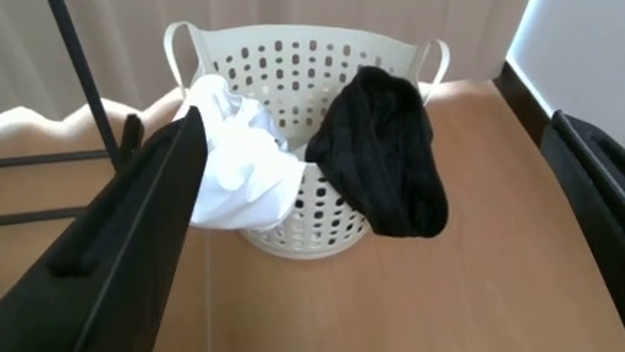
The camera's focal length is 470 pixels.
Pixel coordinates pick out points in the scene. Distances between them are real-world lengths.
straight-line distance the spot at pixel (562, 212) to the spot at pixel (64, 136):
118.8 centimeters
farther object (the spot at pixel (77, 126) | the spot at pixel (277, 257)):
the spot at pixel (77, 126)
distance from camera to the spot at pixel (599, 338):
85.3 centimeters
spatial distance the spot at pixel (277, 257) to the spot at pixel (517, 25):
87.6 centimeters
